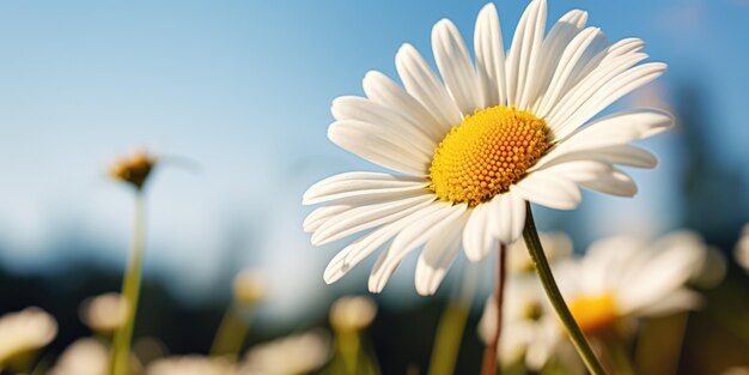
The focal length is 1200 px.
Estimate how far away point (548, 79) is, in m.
0.15
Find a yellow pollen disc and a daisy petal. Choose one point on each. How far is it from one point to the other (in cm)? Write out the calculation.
Yellow pollen disc: at (487, 155), depth ≈ 14.8 cm
Daisy petal: at (612, 134), depth ≈ 12.9 cm
Gap across the image ≈ 1.2 cm
Depth gap = 14.8 - 12.9 = 1.9 cm
Total distance = √(gap across the image² + depth gap²) = √(1.2² + 1.9²) = 2.2 cm
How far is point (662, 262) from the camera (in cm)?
20.8
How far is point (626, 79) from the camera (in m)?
0.14
